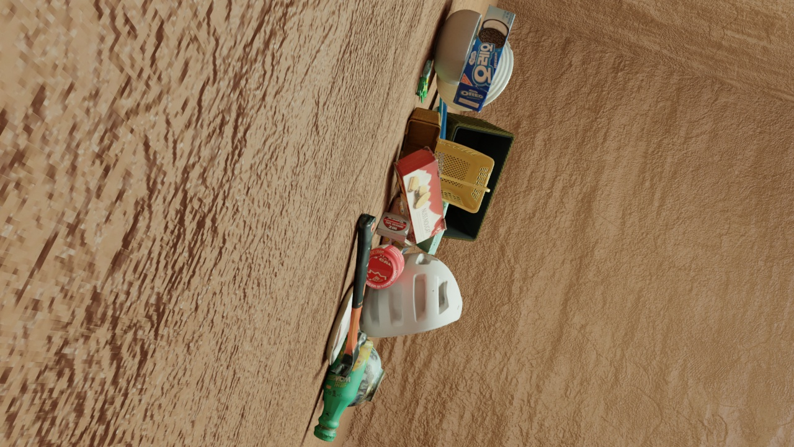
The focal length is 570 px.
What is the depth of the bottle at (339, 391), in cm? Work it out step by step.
Edges: (358, 342), (325, 441)
True size across the line of sight ~ 20.8 cm
Size in pixels = sqrt((358 - 325)**2 + (441 - 342)**2) = 104 px
Depth = focal length * true size / size in pixels = 570 * 20.8 / 104 = 114.0 cm
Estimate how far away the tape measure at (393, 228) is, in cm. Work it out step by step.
Edges: (378, 221), (409, 231)
True size across the line of sight ~ 6.5 cm
Size in pixels = sqrt((409 - 378)**2 + (231 - 221)**2) = 33 px
Depth = focal length * true size / size in pixels = 570 * 6.5 / 33 = 112.3 cm
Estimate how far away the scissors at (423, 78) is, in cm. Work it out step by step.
Edges: (430, 59), (420, 101)
True size across the line of sight ~ 8.0 cm
Size in pixels = sqrt((430 - 420)**2 + (101 - 59)**2) = 43 px
Depth = focal length * true size / size in pixels = 570 * 8.0 / 43 = 106.0 cm
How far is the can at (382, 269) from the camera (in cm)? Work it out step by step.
Edges: (384, 245), (384, 288)
True size across the line of sight ~ 8.4 cm
Size in pixels = 288 - 245 = 43 px
Depth = focal length * true size / size in pixels = 570 * 8.4 / 43 = 111.3 cm
